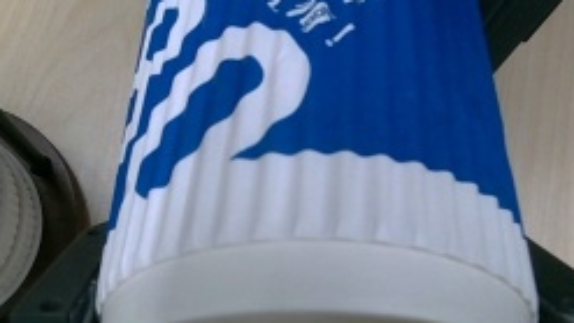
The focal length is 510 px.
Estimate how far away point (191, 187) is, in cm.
6.0
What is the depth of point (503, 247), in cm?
6.1
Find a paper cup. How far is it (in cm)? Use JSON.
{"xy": [319, 296], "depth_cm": 5.1}
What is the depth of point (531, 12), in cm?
10.2
